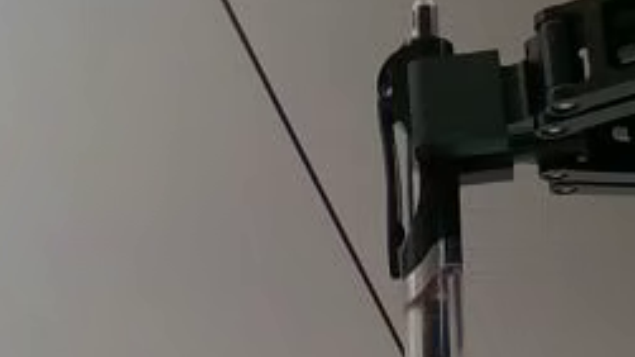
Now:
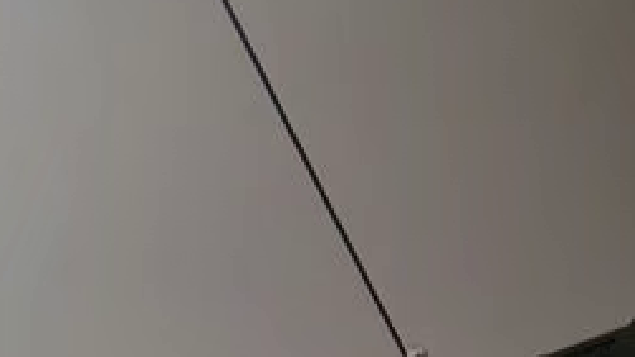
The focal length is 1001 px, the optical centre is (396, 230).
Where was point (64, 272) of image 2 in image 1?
[63, 271]
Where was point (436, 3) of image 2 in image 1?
[435, 3]
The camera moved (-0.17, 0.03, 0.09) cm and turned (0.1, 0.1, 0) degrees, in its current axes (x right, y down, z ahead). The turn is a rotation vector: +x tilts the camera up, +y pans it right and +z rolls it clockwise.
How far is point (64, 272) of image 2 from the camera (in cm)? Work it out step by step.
Match in image 1: (63, 271)
Lens distortion: small
With the camera's turn undone = (63, 271) rotated by (-0.1, -0.1, 0) degrees = (61, 273)
Parallax in x = 61 - 64 = -3 px, too small to triangulate
Estimated depth ≈ 49.9 cm
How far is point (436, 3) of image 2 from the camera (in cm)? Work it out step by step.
Match in image 1: (435, 3)
Lens distortion: small
With the camera's turn undone = (435, 3) rotated by (-0.1, -0.1, 0) degrees = (433, 5)
Parallax in x = 433 - 436 = -3 px, too small to triangulate
Estimated depth ≈ 67.8 cm
